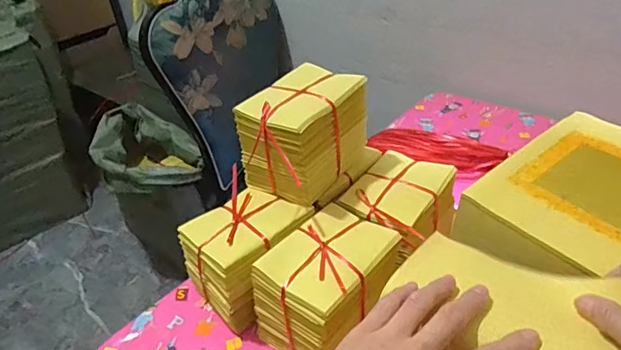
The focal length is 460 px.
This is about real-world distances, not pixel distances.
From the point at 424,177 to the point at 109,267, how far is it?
4.901 ft

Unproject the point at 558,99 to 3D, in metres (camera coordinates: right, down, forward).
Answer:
(0.617, -0.187, 1.147)

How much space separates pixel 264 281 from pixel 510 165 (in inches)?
12.02

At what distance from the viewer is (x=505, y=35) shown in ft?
3.81

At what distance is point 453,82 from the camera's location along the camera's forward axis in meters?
1.24

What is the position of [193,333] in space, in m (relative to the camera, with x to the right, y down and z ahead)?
(-0.165, 0.223, 0.648)

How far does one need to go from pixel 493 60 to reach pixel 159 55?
2.784ft

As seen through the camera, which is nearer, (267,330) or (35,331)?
(267,330)

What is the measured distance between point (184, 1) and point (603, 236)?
3.452 feet

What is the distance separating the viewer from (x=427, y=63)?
4.082 feet

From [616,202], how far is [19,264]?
202.9cm

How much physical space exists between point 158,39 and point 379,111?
2.041 ft

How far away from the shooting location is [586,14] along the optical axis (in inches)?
41.74

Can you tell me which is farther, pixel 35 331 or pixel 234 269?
pixel 35 331

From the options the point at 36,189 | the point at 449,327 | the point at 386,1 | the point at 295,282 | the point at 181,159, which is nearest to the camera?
the point at 449,327

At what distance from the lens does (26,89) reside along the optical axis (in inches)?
65.74

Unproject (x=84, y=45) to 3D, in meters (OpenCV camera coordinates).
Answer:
(-1.077, -0.617, 2.188)

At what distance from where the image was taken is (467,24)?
1173mm

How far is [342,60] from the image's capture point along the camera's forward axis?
1286 mm

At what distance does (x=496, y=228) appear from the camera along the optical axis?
0.42 metres

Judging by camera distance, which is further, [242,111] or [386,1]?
[386,1]

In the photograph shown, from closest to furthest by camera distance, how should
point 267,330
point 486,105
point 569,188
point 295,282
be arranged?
point 569,188 → point 295,282 → point 267,330 → point 486,105

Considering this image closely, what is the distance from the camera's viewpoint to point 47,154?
1870mm
